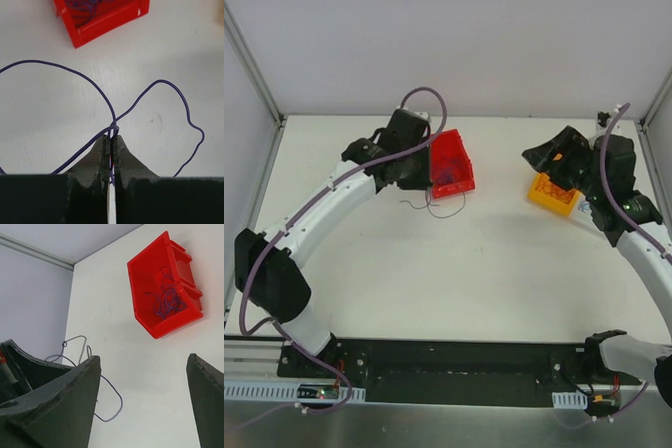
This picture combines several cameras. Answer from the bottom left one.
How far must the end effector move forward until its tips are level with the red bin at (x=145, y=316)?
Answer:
247 mm more.
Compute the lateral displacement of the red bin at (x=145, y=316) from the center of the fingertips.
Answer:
2 mm to the right or so.
